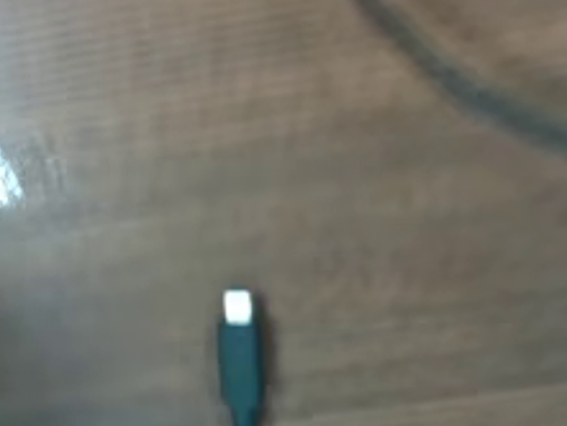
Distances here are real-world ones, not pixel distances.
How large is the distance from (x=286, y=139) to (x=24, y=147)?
2.83 inches

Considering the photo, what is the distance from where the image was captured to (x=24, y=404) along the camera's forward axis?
24.2cm

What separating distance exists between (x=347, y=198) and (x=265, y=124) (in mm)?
30

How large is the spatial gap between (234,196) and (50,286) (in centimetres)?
5.9

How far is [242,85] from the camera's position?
0.225 metres

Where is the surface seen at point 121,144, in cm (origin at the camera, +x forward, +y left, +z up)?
(23.0, 4.4, 1.8)

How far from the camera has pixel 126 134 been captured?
0.229m

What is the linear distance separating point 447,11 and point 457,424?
4.44 inches

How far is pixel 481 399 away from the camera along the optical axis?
230mm

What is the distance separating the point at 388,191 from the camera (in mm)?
225

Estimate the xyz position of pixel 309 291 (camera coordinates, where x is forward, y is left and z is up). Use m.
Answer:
(0.231, -0.007, -0.022)

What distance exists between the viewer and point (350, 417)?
0.769 ft

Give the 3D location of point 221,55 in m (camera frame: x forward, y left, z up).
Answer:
(0.224, 0.016, 0.041)

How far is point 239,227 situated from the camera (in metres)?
0.230

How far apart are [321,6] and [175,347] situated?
10.1 cm

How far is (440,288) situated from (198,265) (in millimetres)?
67

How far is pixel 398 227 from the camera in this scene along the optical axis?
22.6 cm

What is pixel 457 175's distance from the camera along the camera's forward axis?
223 millimetres
